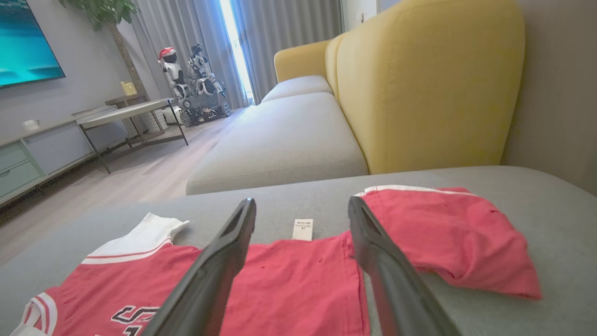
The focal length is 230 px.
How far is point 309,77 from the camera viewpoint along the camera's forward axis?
238.9cm

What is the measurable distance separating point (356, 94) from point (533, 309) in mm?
699

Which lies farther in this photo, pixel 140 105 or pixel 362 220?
pixel 140 105

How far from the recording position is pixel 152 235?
382 mm

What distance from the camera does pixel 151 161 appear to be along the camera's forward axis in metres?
2.098

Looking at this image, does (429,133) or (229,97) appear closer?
(429,133)

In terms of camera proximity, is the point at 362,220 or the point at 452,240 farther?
the point at 452,240

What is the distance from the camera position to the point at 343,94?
3.724ft

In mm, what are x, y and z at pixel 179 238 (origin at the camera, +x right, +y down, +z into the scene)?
(-191, 84, 367)

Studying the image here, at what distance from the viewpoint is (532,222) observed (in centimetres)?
27.8

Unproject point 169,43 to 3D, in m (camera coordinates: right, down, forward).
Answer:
(-1.882, -2.077, 3.272)

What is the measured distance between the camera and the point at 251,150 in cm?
73.9

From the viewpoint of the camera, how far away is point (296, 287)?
0.814 feet

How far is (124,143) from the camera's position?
2.591 m

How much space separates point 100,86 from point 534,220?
3.696m

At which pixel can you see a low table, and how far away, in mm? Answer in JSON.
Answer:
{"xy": [126, 112], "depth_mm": 1870}

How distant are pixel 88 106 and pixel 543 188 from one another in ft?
11.524

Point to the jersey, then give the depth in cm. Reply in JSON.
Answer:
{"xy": [289, 284], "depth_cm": 25.2}

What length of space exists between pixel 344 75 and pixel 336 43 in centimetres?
69.9
